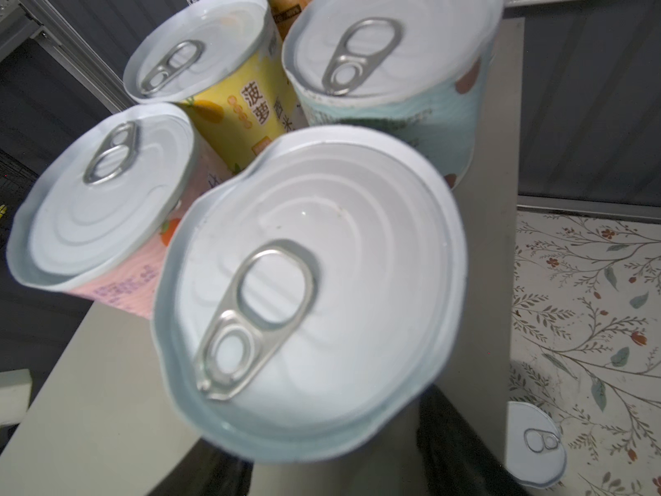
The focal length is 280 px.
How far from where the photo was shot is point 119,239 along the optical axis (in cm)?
9.0

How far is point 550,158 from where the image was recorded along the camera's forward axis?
0.42m

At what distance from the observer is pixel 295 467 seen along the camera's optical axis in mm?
102

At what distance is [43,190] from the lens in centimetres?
11.4

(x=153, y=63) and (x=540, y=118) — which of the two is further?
(x=540, y=118)

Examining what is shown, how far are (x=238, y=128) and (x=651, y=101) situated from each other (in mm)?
468

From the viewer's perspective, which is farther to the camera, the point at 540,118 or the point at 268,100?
the point at 540,118

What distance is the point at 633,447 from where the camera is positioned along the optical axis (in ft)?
1.04

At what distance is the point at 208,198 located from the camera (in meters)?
0.08

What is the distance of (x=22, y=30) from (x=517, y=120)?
0.72 meters

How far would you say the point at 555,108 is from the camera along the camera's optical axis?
351mm

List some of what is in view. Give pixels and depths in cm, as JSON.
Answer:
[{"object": "pale yellow can", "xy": [243, 101], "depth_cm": 12.4}, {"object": "pink can", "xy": [100, 206], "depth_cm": 10.1}]

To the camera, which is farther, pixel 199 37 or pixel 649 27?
pixel 649 27

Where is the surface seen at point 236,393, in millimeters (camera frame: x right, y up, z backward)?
(-19, -28, -58)

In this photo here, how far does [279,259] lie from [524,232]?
1.682 feet

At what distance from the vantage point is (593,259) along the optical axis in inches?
16.02

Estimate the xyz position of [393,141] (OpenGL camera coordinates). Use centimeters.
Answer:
(1.6, 2.6, -7.1)

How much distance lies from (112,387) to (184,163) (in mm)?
113
